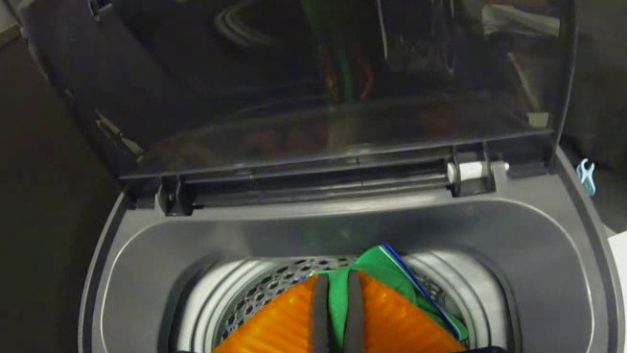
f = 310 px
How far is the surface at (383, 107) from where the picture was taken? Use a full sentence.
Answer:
Seen from the camera, the surface at (383, 107) lies at a depth of 18.8 centimetres.
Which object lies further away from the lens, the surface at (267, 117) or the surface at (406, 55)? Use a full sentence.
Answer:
Between the surface at (267, 117) and the surface at (406, 55), the one lying at greater depth is the surface at (267, 117).
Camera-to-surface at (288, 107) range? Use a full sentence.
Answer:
From the lens, the surface at (288, 107) is about 19.4 centimetres away.
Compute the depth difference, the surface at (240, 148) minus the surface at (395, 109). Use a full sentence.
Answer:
How much farther the surface at (240, 148) is than the surface at (395, 109) from the camera: 3.4 centimetres.
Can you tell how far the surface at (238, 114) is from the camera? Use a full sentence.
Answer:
The surface at (238, 114) sits 20.0 centimetres from the camera.
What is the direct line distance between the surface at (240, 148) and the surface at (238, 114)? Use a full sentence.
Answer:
The vector from the surface at (240, 148) to the surface at (238, 114) has a length of 3.3 centimetres.
